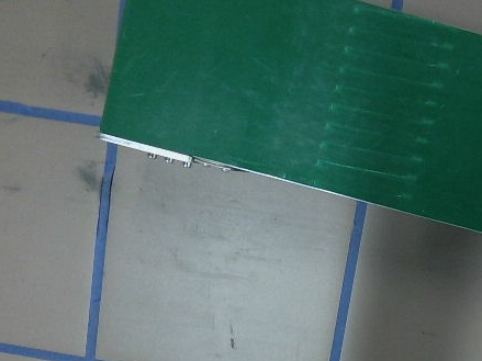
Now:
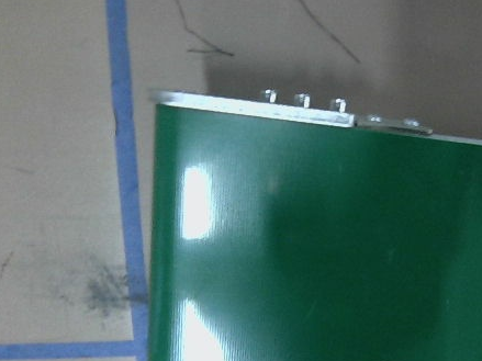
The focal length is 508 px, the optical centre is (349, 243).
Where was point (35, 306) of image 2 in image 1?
[55, 84]
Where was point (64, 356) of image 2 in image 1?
[65, 120]
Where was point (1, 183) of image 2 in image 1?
[53, 5]
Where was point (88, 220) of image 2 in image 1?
[97, 34]
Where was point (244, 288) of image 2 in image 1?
[166, 47]
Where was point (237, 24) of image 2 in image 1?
out of view
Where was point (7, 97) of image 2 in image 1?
out of view
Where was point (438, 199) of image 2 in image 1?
[277, 14]
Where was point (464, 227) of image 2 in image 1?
[291, 33]
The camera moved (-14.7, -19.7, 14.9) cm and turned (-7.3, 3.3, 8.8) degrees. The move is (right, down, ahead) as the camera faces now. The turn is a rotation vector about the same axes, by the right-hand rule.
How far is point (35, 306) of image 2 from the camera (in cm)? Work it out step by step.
In image 1: (55, 84)
Lens distortion: small
Without the rotation = (55, 84) rotated by (7.3, -3.3, -8.8) degrees = (-28, 56)
Parallax in y = 56 - 306 = -250 px
Pixels from centre = 56 - 243 = -187 px
Depth = (focal length · move down - pixels from centre · move ahead) / parallax = (508 · (-19.7) - (-187) · 14.9) / (-250) = (-10007.6 - (-2786.3)) / (-250) = -7221.3 / (-250) = 28.9 cm
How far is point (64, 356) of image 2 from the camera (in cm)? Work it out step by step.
In image 1: (65, 120)
Lens distortion: small
Without the rotation = (65, 120) rotated by (7.3, -3.3, -8.8) degrees = (-8, 95)
Parallax in y = 95 - 356 = -261 px
Pixels from centre = 95 - 243 = -148 px
Depth = (focal length · move down - pixels from centre · move ahead) / parallax = (508 · (-19.7) - (-148) · 14.9) / (-261) = (-10007.6 - (-2205.2)) / (-261) = -7802.4 / (-261) = 29.9 cm
